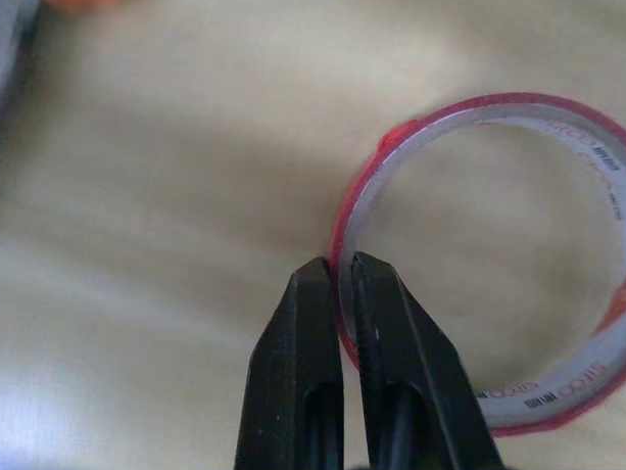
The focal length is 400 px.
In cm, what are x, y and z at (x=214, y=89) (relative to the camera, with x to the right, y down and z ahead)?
(-2.5, -3.7, 10.2)

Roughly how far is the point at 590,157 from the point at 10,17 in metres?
0.146

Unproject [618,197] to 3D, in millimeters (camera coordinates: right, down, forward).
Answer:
(79, -10, 105)

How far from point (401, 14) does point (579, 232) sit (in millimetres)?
77

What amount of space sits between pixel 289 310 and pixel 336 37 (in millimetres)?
71

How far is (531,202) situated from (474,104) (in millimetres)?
34

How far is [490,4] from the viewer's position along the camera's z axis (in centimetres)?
10.5

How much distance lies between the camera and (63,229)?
0.104 m

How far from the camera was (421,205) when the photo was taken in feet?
0.362

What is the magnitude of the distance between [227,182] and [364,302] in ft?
0.162

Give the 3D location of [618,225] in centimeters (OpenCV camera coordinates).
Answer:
(8.1, -0.3, 10.8)

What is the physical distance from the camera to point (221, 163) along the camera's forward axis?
105 mm

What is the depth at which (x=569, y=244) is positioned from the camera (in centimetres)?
11.4

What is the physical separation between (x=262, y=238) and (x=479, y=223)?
0.060 metres

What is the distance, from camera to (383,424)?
6.7 centimetres

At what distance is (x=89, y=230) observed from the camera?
104mm

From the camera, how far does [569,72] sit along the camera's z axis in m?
0.109

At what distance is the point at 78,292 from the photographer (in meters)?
0.107
